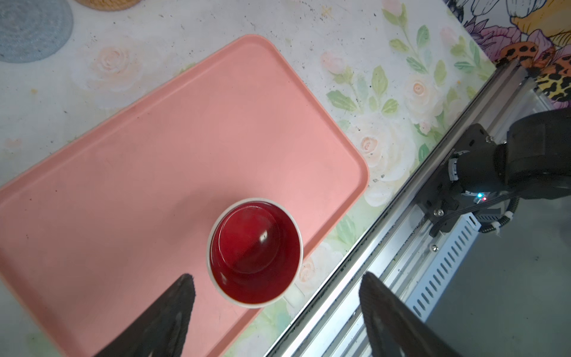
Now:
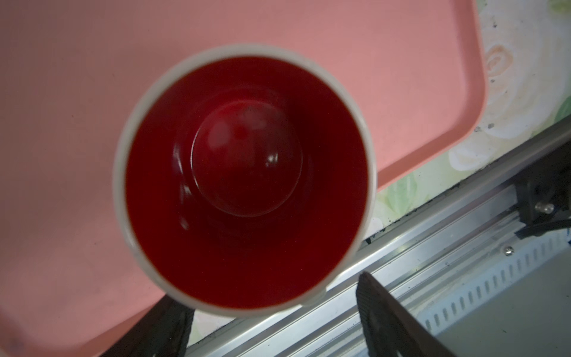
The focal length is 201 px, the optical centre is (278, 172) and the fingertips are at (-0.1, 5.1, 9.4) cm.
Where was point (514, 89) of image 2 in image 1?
[386, 153]
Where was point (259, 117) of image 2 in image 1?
[250, 214]
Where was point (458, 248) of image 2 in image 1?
[402, 256]
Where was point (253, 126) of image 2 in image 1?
[249, 220]
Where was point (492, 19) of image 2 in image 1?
[356, 128]
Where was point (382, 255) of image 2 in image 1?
[352, 275]
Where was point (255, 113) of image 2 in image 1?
[248, 212]
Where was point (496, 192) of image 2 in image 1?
[408, 211]
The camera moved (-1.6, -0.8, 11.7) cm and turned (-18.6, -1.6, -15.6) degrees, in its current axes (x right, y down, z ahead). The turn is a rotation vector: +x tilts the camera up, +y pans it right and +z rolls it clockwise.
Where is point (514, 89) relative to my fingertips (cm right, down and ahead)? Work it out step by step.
In image 1: (386, 153)
Lens distortion: small
With the camera's turn undone = (386, 153) rotated by (18.6, 1.6, 15.6) degrees = (411, 117)
Disparity in x = 411 - 514 = -103 px
Pixels from centre = 411 - 278 = 133 px
Depth = (focal length * move right - pixels from centre * move ahead) / disparity = (201 * (-1.6) - 133 * 11.7) / (-103) = (-321.6 - 1556.1) / (-103) = -1877.7 / (-103) = 18.2 cm
Right of the camera: about 21.5 cm
Down from the camera: about -7.0 cm
From the fingertips = (right, down, depth) - fingertips = (21.5, -7.0, 18.2) - (-0.1, 5.1, 9.4) = (21.6, -12.1, 8.8) cm
If I closed now, would that point be between the fingertips? no
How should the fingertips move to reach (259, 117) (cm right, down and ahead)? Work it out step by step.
In image 1: (250, 214)
Lens distortion: small, but non-square pixels can throw off triangulation
Depth: about 13.3 cm
Right of the camera: about -1.2 cm
Down from the camera: about -3.4 cm
From the fingertips = (right, down, depth) - fingertips = (-1.2, -3.4, 13.3) - (-0.1, 5.1, 9.4) = (-1.1, -8.5, 3.9) cm
If I closed now, would that point be between the fingertips? no
